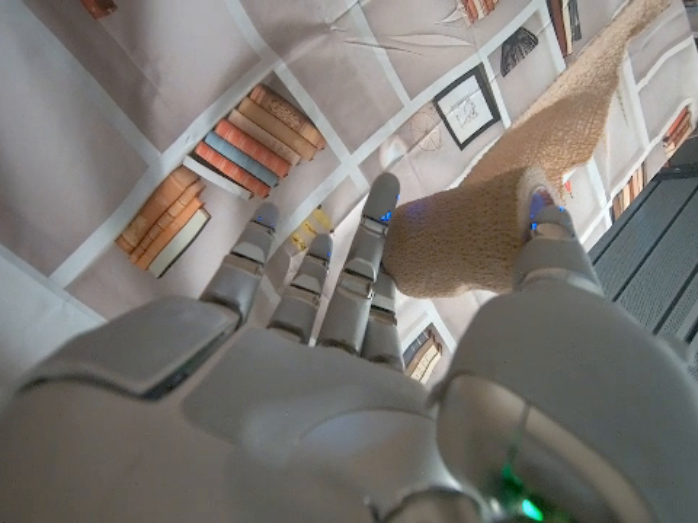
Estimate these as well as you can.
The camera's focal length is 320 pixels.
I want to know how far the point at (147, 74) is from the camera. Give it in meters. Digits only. 0.373
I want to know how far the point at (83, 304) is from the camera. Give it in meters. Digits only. 0.380
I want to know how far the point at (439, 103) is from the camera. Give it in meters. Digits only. 0.538
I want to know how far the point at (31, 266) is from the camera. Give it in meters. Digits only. 0.355
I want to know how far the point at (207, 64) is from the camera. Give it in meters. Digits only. 0.404
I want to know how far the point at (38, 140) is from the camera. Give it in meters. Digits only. 0.349
